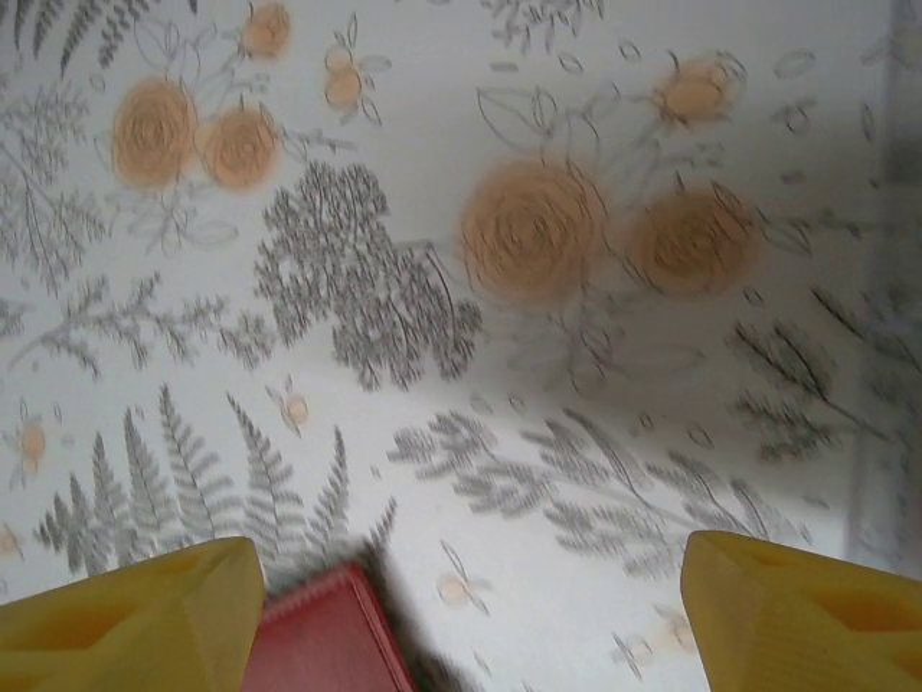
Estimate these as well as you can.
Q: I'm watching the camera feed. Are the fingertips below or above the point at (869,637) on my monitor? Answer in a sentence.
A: In the camera image, the fingertips are above the point at (869,637).
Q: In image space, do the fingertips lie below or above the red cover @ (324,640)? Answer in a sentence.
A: The fingertips appear above the red cover @ (324,640) in the picture.
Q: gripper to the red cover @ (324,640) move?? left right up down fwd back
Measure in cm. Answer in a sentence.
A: Move 4.4 centimetres to the left, 8.3 centimetres down and 4.8 centimetres forward.
